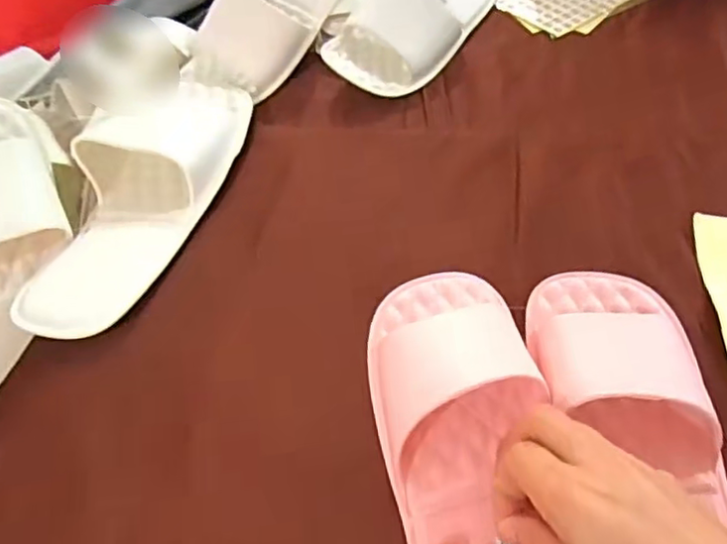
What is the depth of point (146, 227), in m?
0.48
